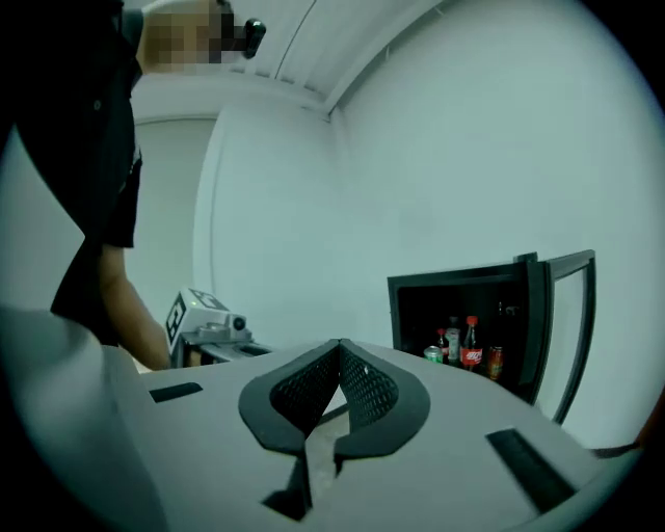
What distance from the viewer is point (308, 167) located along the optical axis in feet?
3.492

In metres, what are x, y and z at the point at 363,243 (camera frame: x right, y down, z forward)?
(0.190, -0.144, 1.052)

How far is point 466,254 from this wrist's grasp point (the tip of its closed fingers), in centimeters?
76.5

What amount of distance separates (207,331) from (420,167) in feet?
3.381

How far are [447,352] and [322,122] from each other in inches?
75.44

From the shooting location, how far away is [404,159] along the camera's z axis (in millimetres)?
783

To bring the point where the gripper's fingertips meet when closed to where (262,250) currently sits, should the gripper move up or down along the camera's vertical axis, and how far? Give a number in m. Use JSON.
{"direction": "up", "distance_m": 0.132}

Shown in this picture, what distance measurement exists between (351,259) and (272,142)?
3.419 ft

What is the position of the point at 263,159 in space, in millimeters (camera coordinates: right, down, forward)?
(-482, -709, 891)

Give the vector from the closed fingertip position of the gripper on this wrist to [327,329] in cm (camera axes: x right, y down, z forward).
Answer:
(-4.2, 37.9, 89.2)

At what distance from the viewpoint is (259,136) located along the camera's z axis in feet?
2.894

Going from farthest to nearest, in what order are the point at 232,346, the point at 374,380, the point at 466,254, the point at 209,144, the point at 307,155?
the point at 307,155
the point at 209,144
the point at 466,254
the point at 232,346
the point at 374,380

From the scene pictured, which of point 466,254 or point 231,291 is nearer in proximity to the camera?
point 466,254

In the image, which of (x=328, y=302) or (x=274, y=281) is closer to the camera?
(x=274, y=281)

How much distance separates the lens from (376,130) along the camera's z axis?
0.911 meters

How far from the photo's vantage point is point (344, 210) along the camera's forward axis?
3.859ft

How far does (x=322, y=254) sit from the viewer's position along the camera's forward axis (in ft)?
3.439

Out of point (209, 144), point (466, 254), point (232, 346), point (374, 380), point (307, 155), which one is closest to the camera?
point (374, 380)

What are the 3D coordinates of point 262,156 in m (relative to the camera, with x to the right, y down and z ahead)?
(-0.493, -0.736, 0.889)

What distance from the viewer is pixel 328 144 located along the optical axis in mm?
1199

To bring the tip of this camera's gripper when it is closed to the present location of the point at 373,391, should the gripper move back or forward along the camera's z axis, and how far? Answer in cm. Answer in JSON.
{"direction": "back", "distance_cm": 3.5}

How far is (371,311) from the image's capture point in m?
1.011

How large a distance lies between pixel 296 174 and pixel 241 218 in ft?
1.660

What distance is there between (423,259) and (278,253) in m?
0.801

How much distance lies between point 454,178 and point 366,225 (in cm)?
58.9

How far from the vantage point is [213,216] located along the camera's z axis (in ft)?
2.362
